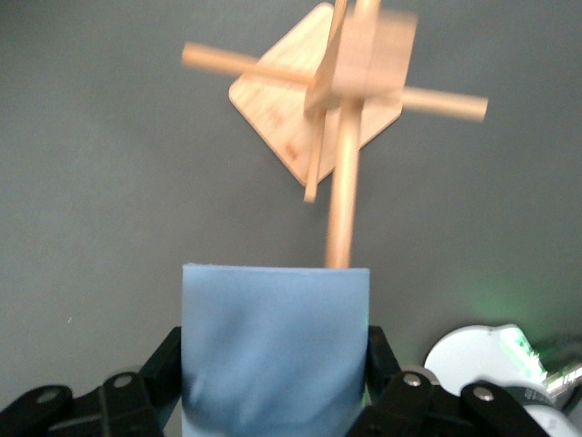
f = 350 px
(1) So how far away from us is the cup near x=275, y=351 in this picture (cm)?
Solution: 11 cm
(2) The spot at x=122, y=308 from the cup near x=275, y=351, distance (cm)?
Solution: 48 cm
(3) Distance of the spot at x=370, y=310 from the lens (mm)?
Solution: 527 mm
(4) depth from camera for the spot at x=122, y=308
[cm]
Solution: 52 cm
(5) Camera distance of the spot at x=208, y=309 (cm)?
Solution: 12 cm
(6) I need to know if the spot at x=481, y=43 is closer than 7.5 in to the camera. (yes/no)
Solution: no
